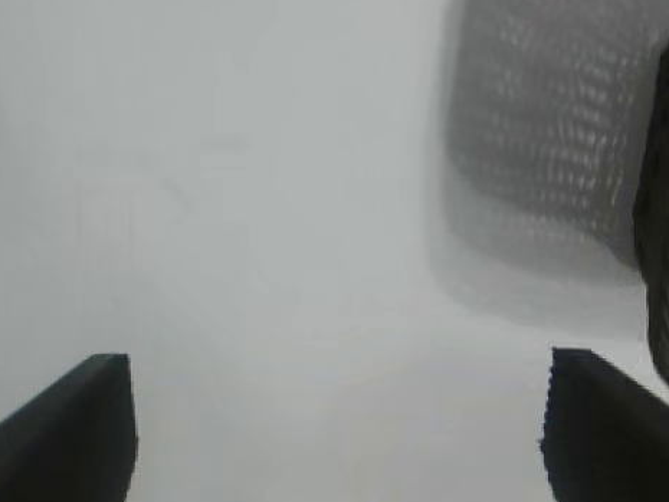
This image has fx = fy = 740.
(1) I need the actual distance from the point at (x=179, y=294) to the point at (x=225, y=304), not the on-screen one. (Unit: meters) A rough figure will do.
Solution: Looks like 0.02 meters.
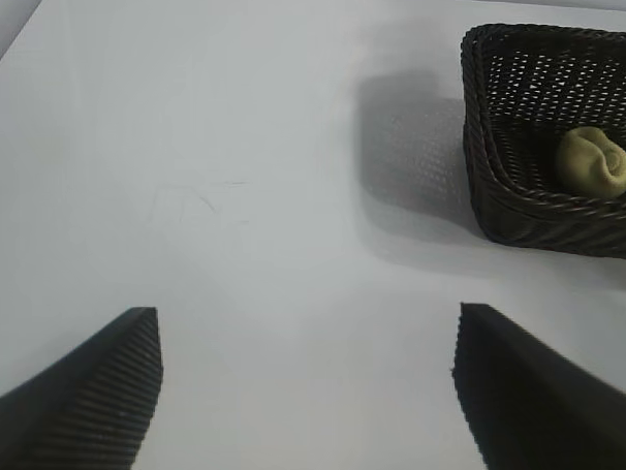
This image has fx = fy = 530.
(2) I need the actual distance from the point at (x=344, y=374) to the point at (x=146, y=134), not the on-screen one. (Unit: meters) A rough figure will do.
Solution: Looks like 0.28 meters.
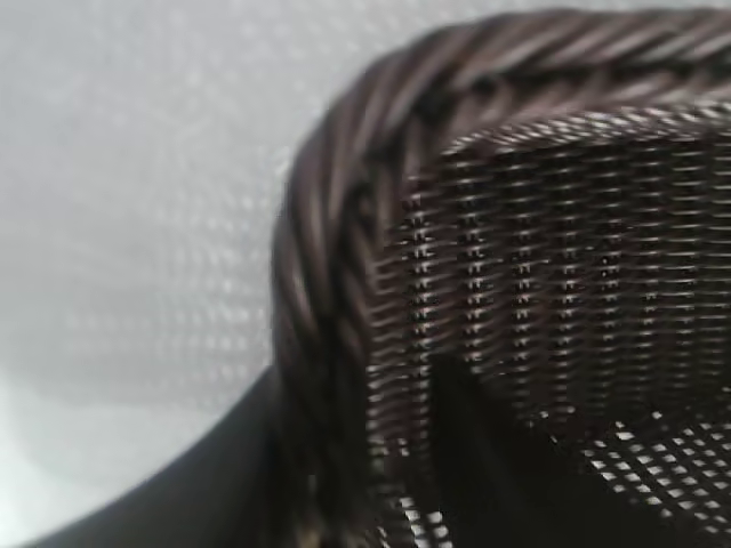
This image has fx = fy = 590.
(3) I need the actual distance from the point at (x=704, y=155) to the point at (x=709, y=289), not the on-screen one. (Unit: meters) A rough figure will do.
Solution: Looks like 0.05 meters.
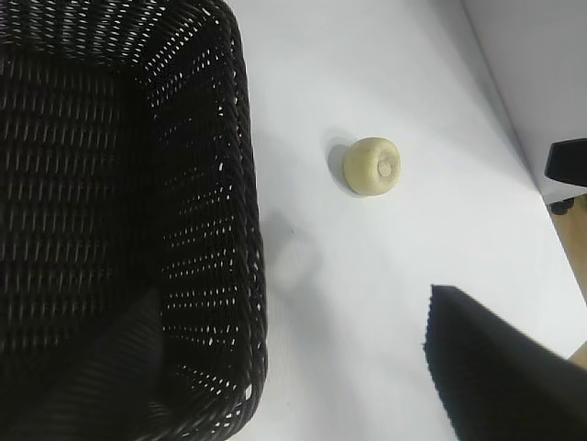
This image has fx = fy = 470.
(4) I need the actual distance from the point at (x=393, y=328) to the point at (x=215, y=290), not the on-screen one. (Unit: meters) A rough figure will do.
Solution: Looks like 0.26 meters.
